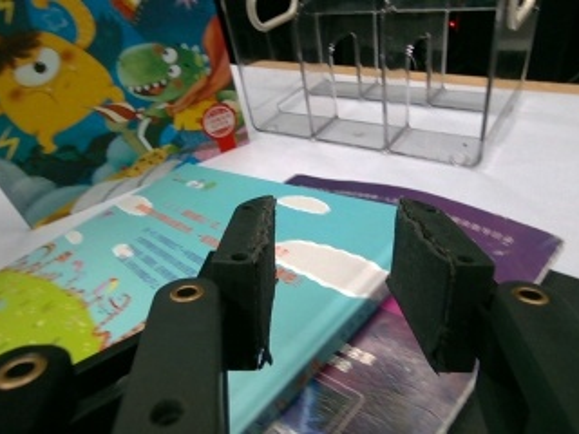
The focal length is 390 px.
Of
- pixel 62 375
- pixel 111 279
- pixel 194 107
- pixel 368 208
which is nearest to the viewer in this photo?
pixel 62 375

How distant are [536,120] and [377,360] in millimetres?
310

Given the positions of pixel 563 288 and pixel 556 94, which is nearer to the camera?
pixel 563 288

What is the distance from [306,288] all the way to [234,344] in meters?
0.094

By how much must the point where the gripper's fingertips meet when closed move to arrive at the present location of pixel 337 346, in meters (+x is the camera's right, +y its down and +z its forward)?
(0.005, 0.043, 0.036)

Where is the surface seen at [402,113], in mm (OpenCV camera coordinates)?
(103, -94, 353)

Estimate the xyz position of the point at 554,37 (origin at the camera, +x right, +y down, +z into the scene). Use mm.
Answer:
(937, -637, 1345)

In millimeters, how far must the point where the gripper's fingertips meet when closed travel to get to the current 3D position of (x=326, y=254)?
75

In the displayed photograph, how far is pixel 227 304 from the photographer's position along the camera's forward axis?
0.076m

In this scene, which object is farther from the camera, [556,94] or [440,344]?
[556,94]

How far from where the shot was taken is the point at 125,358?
0.069 m

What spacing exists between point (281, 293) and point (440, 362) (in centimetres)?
10.0

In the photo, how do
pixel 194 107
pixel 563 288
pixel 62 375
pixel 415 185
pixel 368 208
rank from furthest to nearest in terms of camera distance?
pixel 194 107 → pixel 415 185 → pixel 368 208 → pixel 563 288 → pixel 62 375

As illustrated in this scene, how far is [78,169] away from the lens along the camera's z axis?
347mm

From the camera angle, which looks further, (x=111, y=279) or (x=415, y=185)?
(x=415, y=185)

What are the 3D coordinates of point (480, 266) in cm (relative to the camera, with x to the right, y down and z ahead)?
(3.5, 0.9, 7.0)

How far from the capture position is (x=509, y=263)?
0.561ft

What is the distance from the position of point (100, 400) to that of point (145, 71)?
1.076 ft

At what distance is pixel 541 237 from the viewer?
0.586 ft

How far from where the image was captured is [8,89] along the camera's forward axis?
11.72 inches

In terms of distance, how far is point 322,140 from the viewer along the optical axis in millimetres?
385

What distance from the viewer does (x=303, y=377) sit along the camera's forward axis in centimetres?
14.0

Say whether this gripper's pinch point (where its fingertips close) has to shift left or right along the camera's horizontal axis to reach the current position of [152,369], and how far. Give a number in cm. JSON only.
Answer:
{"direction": "left", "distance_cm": 3.1}

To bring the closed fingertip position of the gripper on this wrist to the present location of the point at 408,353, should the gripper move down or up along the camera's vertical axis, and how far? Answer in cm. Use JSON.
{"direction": "down", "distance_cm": 4.5}

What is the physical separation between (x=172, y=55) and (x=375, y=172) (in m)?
0.202

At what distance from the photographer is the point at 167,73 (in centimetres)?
34.7

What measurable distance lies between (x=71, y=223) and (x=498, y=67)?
363mm
